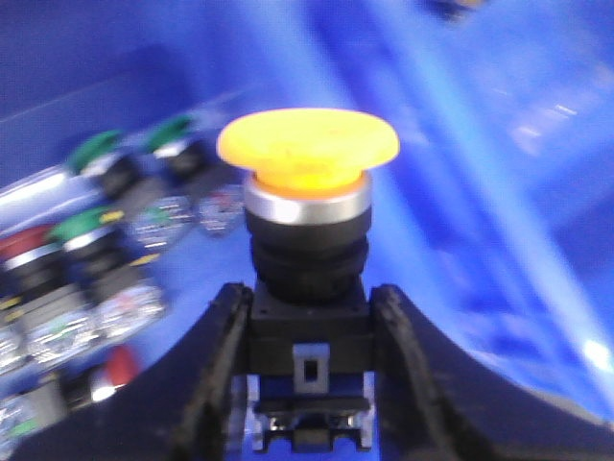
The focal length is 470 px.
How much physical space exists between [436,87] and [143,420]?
17.8 cm

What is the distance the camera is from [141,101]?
30.5 centimetres

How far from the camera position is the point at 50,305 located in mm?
257

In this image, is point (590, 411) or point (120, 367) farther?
point (120, 367)

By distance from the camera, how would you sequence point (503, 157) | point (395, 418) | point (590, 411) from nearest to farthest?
1. point (395, 418)
2. point (590, 411)
3. point (503, 157)

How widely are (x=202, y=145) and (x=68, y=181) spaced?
0.272 ft

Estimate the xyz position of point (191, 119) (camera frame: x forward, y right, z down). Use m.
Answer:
(0.312, -0.077, -0.060)

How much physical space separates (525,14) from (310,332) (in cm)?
43.8

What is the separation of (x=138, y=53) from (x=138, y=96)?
0.087 feet

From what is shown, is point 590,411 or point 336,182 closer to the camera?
point 336,182

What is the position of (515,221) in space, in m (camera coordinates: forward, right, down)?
(0.194, 0.085, 0.004)

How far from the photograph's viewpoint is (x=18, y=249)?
26.0cm

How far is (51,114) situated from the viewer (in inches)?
11.52

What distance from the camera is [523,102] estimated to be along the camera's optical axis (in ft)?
1.389

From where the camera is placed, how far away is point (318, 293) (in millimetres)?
110

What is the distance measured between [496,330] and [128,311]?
0.203 meters

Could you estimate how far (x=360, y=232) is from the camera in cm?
10.9

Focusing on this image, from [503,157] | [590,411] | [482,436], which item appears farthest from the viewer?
[503,157]

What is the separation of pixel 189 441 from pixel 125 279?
23.3cm

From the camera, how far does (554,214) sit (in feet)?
1.311

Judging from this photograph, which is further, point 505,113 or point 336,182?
point 505,113

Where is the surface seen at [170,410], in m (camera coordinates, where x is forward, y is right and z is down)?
(0.066, -0.019, 0.028)

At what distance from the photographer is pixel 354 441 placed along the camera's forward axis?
4.48 inches
